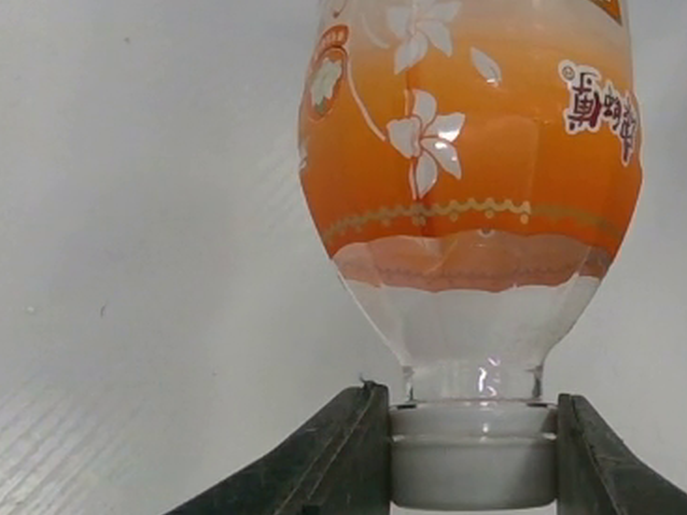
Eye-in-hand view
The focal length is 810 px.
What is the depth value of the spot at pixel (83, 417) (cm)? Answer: 31.3 cm
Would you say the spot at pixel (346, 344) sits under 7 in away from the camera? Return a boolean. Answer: false
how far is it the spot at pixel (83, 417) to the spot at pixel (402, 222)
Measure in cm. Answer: 21.8 cm
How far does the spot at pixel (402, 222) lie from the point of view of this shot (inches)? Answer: 5.2 in
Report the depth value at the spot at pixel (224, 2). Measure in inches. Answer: 15.1 in
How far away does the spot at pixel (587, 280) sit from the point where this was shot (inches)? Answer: 5.4 in
